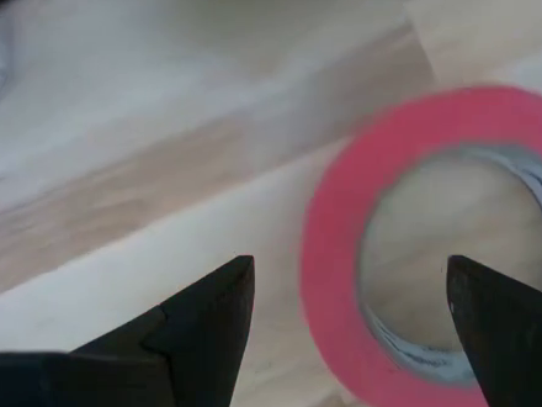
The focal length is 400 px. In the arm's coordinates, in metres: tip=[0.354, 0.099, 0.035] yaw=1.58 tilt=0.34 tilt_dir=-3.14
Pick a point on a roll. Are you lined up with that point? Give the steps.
Roll: pixel (476, 234)
Going straight down, the gripper lands at: (347, 259)
Gap right in the picture ≈ 0.052 m
Gap up in the picture ≈ 0.006 m
Picture right, in the arm's axes = (cos(yaw), sin(yaw)) = (cos(1.58), sin(1.58)) = (-0.009, 1.000)
Picture up, in the arm's axes = (-sin(yaw), cos(yaw)) = (-1.000, -0.009)
Move = gap right * picture right + gap up * picture up = 0.052 * (-0.009, 1.000) + 0.006 * (-1.000, -0.009) = (-0.006, 0.052) m
Target = tip + move = (0.354, 0.099) + (-0.006, 0.052) = (0.348, 0.151) m
Length of the move = sqrt((-0.006)^2 + 0.052^2) = 0.052 m
Lined up (within 0.02 m)? 0.052 >= 0.02, so no
